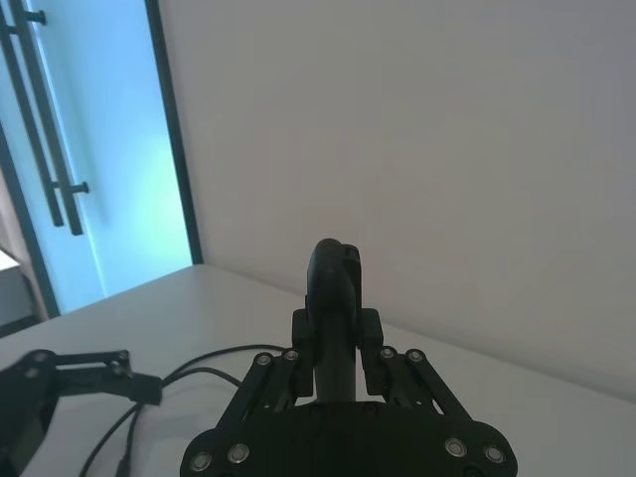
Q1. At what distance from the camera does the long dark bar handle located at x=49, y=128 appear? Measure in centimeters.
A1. about 119.8 cm

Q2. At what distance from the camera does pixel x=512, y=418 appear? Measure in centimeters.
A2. about 37.5 cm

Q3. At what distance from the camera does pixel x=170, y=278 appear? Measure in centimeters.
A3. about 73.5 cm

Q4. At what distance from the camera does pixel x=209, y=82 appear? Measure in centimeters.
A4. about 66.6 cm

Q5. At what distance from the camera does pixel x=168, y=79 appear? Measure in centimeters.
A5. about 72.2 cm

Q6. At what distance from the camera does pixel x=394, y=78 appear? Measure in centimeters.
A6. about 46.3 cm

